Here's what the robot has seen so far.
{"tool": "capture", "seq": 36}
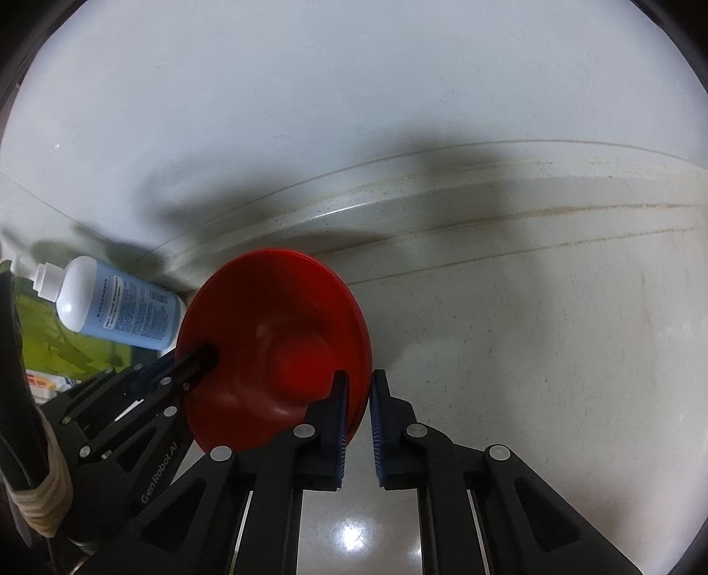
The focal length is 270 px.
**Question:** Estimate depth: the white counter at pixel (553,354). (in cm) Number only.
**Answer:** 13.5

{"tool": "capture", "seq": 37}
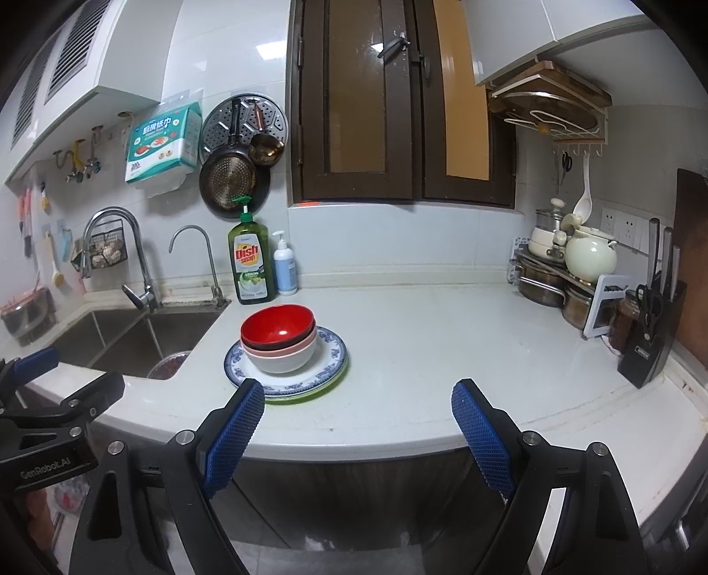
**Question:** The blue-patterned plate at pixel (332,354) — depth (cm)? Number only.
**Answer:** 44.9

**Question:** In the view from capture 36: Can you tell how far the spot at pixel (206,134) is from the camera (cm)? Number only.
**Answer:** 9.9

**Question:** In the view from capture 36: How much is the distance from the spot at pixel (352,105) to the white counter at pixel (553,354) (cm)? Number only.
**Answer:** 17.7

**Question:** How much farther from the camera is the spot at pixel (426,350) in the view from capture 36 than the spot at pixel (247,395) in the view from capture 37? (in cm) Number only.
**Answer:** 6.3

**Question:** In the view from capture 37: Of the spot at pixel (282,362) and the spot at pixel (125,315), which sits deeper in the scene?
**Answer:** spot at pixel (125,315)

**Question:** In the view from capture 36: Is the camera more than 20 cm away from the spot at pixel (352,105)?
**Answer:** no

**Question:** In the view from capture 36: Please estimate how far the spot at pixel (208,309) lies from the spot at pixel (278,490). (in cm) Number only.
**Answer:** 12.5

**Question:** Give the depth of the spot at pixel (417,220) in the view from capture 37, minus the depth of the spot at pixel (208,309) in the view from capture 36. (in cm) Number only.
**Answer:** 58.9

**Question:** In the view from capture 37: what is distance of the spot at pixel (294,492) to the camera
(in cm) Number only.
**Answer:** 36.4

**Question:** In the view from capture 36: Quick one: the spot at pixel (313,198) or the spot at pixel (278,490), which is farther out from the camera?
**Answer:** spot at pixel (313,198)

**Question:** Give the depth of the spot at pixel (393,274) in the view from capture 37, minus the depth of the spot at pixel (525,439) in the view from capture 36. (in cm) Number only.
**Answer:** 65.7

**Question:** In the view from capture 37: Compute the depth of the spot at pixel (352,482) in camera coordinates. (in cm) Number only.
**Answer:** 34.0

